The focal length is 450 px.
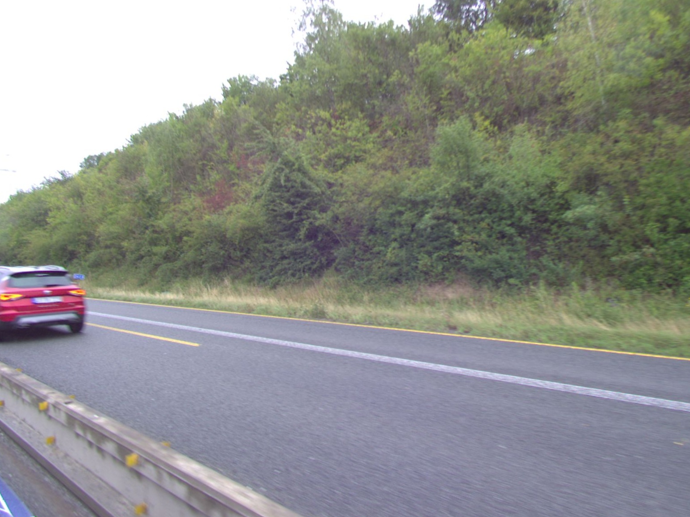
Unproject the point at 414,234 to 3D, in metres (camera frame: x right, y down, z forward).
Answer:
(2.22, -0.74, 14.26)

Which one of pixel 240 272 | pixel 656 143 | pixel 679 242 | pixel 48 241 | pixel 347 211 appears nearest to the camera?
pixel 679 242

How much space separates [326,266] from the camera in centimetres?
1789

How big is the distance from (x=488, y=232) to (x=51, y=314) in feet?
34.2

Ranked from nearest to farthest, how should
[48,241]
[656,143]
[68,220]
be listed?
[656,143]
[48,241]
[68,220]

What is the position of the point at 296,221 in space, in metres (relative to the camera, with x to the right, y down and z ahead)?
(-1.88, -1.37, 17.26)

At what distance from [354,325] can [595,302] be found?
5338 mm

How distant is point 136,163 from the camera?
37.9 m

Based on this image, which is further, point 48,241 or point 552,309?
point 48,241

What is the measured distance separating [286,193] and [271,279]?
352cm

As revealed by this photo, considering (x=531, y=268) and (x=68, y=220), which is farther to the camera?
(x=68, y=220)

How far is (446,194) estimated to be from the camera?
1271 centimetres

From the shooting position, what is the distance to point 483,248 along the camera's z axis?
12.8 m

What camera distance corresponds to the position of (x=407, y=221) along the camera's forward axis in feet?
48.2

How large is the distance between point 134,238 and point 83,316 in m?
22.4

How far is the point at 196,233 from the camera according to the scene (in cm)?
2150

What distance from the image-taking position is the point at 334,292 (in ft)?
51.4

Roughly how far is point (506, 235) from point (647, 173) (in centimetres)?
395

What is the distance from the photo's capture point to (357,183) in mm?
16013

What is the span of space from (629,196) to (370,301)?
7435mm

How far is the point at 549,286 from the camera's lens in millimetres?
11585

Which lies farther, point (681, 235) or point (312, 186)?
point (312, 186)

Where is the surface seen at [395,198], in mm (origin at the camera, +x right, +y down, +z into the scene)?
(1698, -1949, 14872)
